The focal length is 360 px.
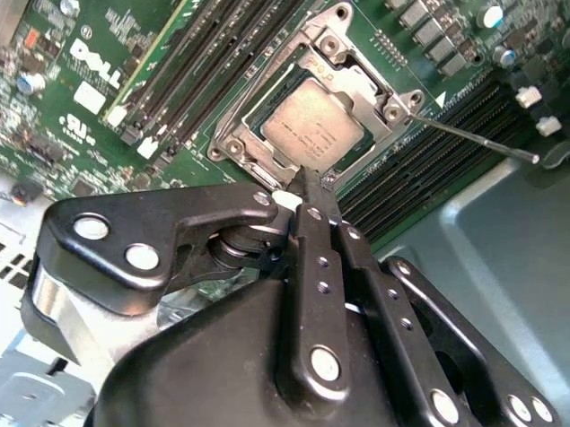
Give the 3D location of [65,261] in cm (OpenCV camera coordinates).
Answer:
(-4.1, 0.9, 6.5)

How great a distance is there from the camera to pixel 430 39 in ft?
0.524

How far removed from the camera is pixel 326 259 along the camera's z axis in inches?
3.74

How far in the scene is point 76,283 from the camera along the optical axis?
6.8 centimetres

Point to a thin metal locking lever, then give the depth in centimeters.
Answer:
[473,137], 14.2 centimeters

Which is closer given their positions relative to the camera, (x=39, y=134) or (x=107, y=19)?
(x=107, y=19)

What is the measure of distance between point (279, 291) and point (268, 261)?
0.093 ft

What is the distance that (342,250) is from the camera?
114 millimetres

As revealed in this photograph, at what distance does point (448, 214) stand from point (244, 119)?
0.131 meters

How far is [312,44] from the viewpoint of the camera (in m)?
0.165

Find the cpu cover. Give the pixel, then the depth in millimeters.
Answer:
[392,101], 176 millimeters

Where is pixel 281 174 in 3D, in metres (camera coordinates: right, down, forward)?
(-0.002, -0.022, 0.198)

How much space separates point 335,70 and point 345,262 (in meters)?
0.098

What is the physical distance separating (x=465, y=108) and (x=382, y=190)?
0.060 meters

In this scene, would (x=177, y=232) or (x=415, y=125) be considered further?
(x=415, y=125)

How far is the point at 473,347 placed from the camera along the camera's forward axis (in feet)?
0.306

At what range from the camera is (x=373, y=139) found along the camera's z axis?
181 millimetres

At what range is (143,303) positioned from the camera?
0.068 m

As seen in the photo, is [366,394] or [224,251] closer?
[366,394]
